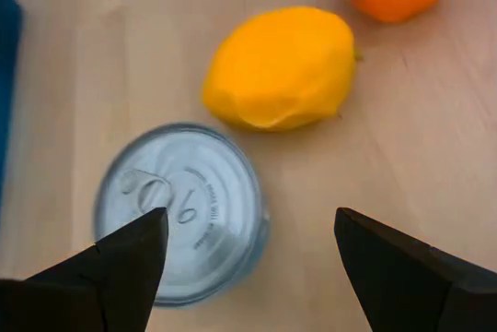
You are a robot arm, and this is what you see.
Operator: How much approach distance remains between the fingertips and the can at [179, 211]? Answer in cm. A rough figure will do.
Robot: Approximately 3 cm.
